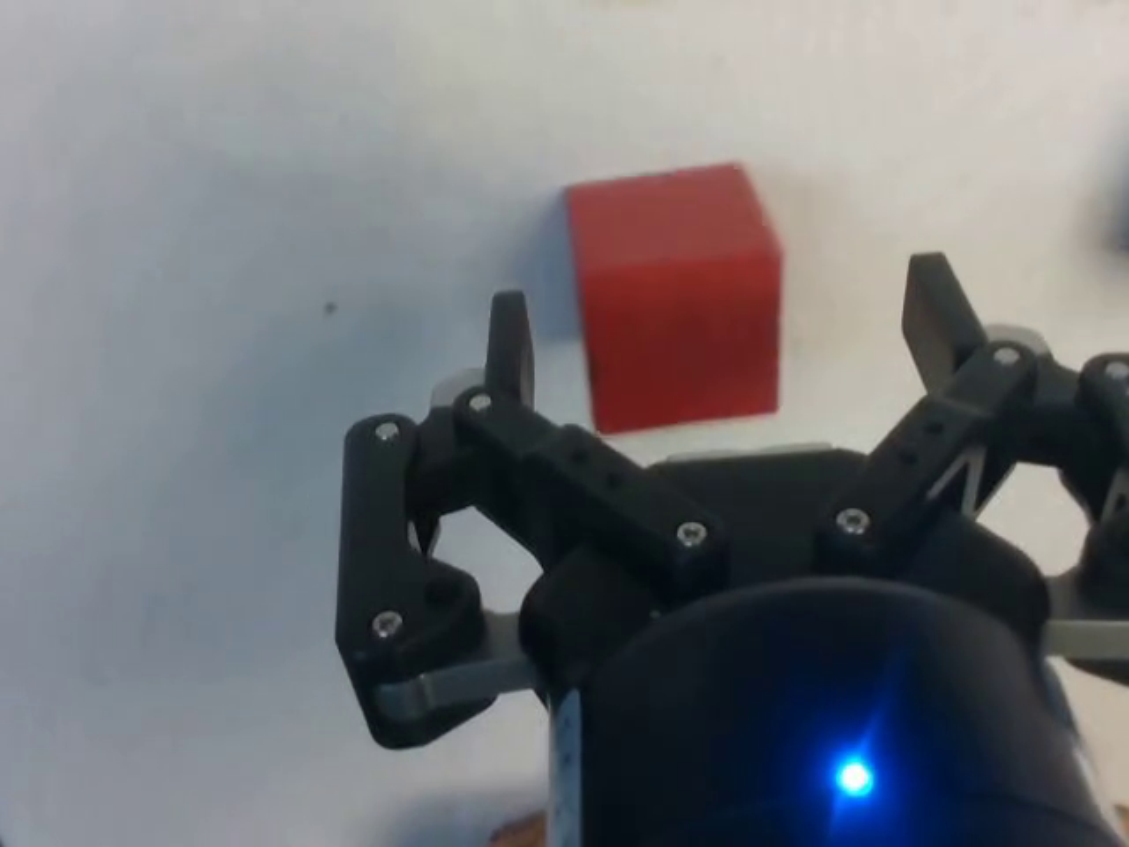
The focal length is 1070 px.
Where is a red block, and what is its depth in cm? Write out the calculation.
Pixel: (680, 260)
Edge pixels: (580, 309), (780, 285)
Span in the image = √((780 − 580)² + (309 − 285)²) = 201 px
Actual span ≈ 4.5 cm
Depth = focal length × actual span / span in the image = 1070 × 4.5 / 201 = 24.0 cm
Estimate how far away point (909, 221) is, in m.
0.304
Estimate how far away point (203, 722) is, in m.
0.407
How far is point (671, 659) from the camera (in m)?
0.117
